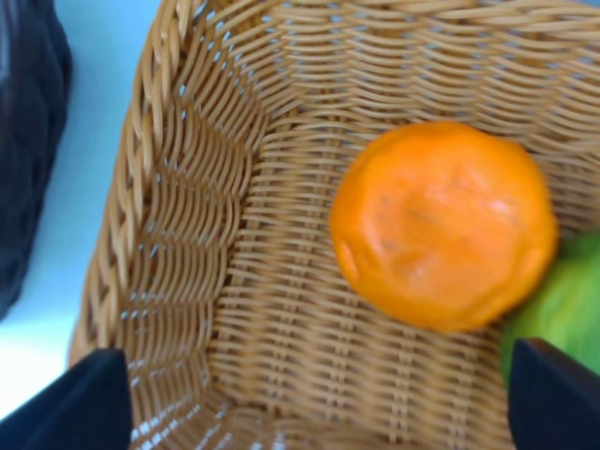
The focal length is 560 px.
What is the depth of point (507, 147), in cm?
18.0
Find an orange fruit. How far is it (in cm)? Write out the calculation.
Location: (441, 226)
Opposite edges: (338, 189), (548, 264)
Span in pixels = √((548 - 338)² + (264 - 189)²) = 223 px
Physical span ≈ 7.2 cm
Depth = focal length · physical span / span in pixels = 560 · 7.2 / 223 = 18.1 cm
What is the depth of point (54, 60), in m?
0.230
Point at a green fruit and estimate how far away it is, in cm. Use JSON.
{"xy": [562, 300], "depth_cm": 17.8}
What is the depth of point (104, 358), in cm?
11.5
